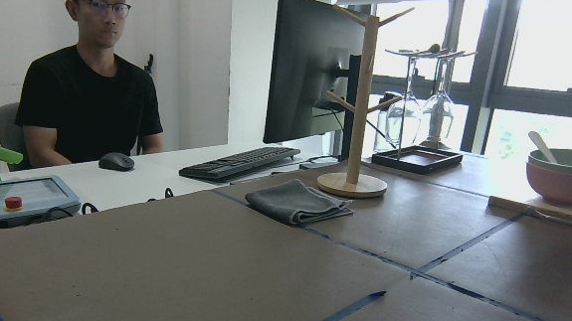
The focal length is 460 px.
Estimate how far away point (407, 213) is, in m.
0.753
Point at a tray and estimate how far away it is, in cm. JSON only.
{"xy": [420, 160], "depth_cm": 109.1}
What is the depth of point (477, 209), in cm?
79.0
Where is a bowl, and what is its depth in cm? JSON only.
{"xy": [553, 183], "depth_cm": 75.0}
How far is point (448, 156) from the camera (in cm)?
115.4
